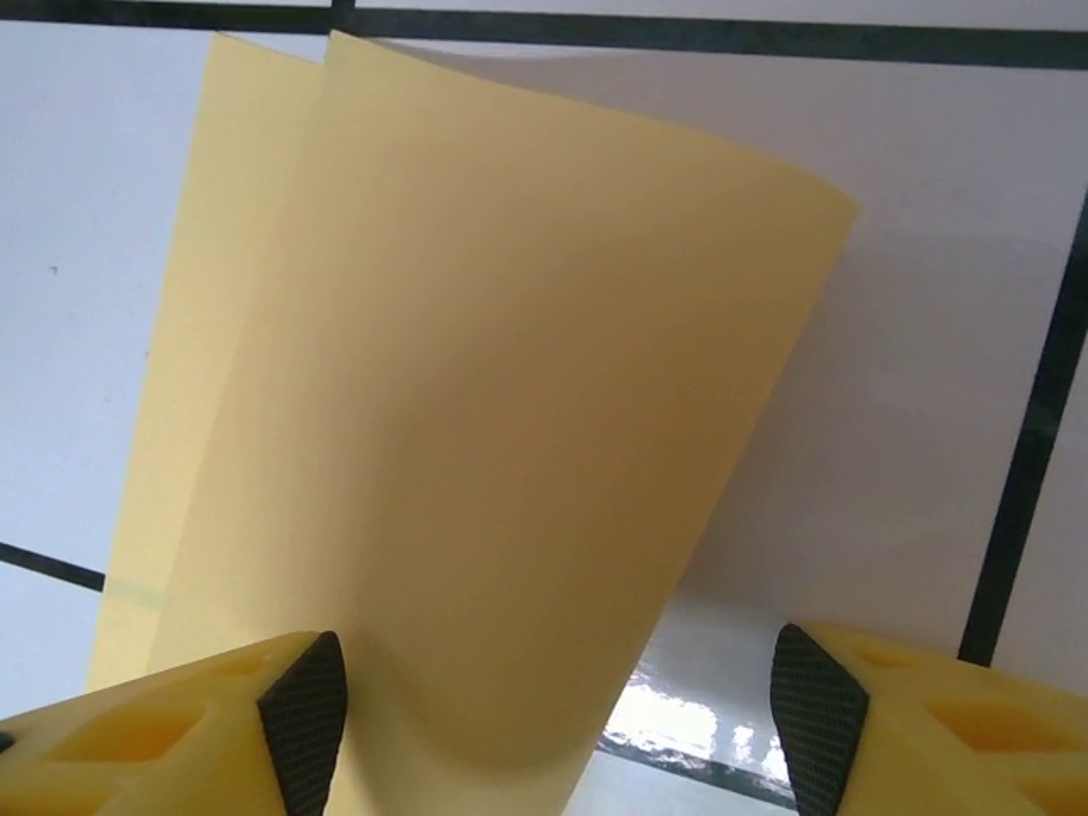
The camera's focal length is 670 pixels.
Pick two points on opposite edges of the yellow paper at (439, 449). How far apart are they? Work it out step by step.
Physical span ≈ 7.9 cm
Edges: (227, 383), (699, 531)
Apparent span = √((699 - 227)² + (531 - 383)²) = 495 px
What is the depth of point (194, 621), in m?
0.122
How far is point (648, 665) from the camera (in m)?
0.099
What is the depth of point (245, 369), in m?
0.110
